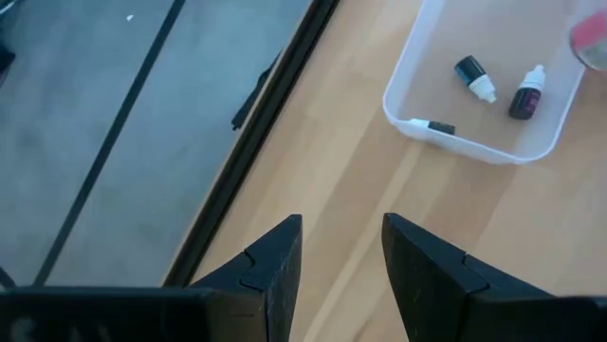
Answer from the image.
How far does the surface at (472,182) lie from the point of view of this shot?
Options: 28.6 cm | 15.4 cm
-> 28.6 cm
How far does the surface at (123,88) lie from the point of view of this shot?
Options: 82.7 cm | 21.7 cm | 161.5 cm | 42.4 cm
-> 161.5 cm
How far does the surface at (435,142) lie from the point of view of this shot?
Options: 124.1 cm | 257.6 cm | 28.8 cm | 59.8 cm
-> 28.8 cm
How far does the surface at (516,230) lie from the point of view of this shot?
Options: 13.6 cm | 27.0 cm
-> 27.0 cm
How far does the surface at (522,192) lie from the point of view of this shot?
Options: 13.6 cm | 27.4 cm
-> 27.4 cm
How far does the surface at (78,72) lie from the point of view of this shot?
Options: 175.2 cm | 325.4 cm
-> 175.2 cm
